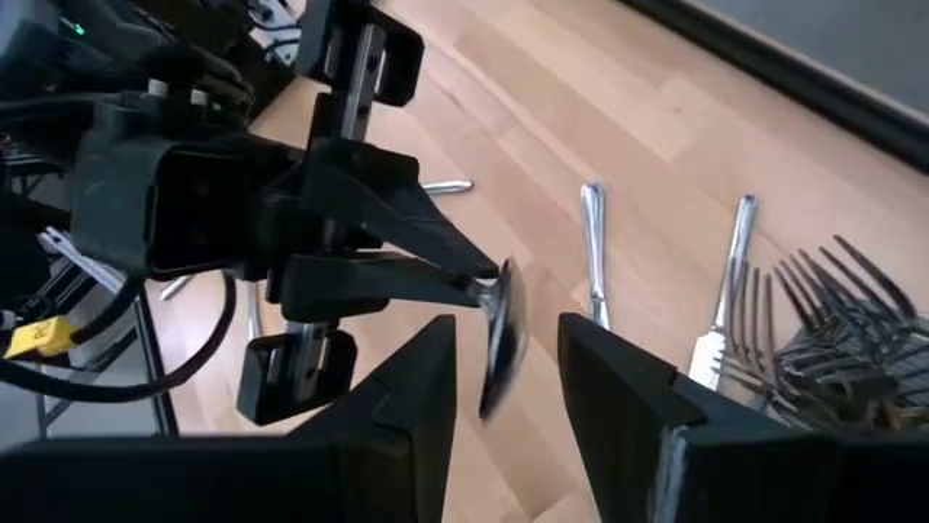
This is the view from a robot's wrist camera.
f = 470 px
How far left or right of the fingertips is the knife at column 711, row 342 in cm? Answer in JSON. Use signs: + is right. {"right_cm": 17.5}
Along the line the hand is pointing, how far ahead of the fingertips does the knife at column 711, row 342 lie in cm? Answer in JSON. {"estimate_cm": 21.2}
